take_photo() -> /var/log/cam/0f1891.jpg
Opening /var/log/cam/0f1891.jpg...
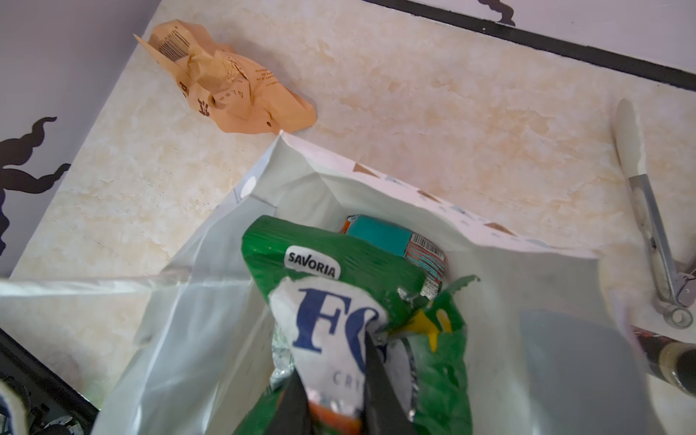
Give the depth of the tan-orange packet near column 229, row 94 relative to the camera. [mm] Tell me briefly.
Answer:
Maybe 289 mm.
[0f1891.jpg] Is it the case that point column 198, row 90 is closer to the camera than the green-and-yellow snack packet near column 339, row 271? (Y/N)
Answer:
N.
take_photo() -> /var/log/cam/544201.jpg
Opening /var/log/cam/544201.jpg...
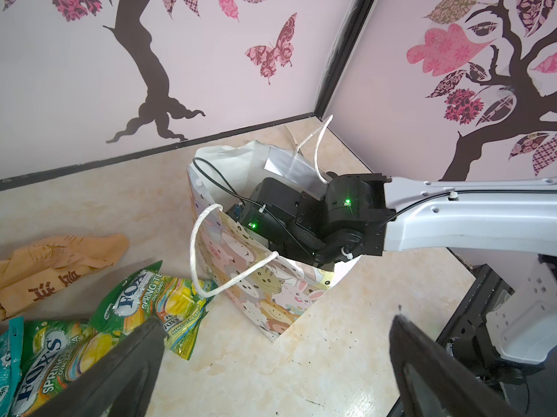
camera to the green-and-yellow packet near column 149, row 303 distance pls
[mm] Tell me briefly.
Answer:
380 mm from the camera.
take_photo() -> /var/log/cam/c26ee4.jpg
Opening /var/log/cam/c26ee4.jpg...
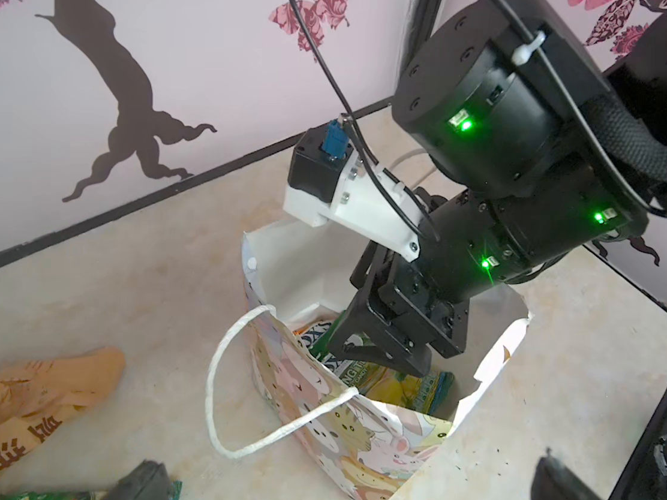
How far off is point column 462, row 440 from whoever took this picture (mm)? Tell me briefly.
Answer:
It's roughly 495 mm from the lens.
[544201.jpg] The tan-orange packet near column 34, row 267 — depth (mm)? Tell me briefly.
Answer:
343 mm from the camera.
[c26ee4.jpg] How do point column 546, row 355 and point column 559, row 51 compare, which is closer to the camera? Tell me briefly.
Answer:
Point column 559, row 51, I think.
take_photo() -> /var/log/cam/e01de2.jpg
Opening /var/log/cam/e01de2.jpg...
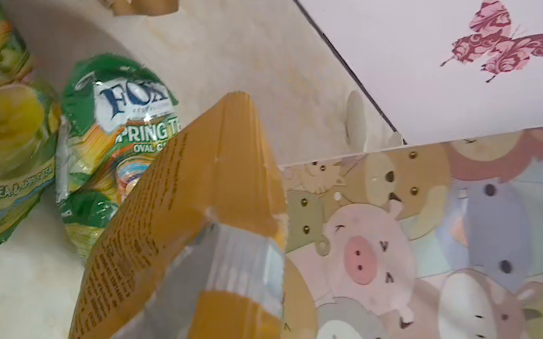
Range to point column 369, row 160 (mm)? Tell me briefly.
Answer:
Roughly 296 mm.
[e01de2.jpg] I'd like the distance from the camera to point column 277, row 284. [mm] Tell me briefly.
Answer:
Looks like 88 mm.
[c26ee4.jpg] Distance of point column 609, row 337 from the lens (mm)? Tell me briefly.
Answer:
620 mm.
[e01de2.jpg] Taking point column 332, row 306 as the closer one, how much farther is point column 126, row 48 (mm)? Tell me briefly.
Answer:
Around 59 mm, I think.
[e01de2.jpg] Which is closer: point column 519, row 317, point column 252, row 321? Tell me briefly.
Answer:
Point column 252, row 321 is nearer the lens.
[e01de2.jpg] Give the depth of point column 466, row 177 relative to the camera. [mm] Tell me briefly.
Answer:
Close to 258 mm.
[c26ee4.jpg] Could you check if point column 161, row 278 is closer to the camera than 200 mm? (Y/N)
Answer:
N.
